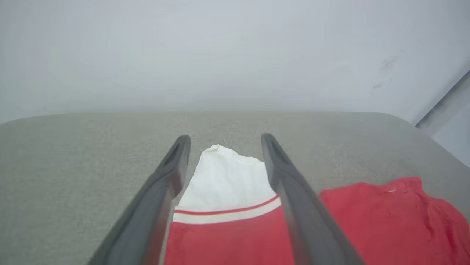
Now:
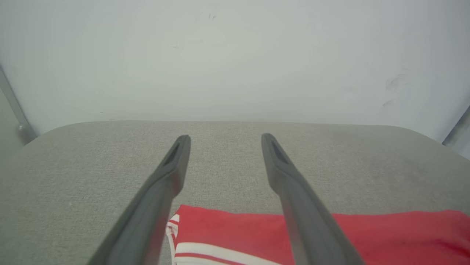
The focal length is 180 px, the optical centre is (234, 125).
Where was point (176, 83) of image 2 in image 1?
[146, 62]
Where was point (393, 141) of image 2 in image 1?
[387, 136]
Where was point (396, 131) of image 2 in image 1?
[388, 123]
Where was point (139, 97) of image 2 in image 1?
[100, 79]
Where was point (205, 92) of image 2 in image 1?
[182, 72]
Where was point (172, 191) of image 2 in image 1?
on the gripper
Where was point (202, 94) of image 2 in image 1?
[179, 75]
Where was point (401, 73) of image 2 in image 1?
[396, 56]
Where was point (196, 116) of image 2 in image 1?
[173, 100]
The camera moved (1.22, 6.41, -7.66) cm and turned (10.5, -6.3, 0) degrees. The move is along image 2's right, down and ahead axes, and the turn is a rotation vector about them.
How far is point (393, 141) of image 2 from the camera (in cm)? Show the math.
Match in image 1: (387, 136)
Lens distortion: too large to triangulate
Depth ≈ 46.9 cm
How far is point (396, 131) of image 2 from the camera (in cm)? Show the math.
Match in image 1: (388, 123)
Lens distortion: too large to triangulate
Depth ≈ 53.4 cm
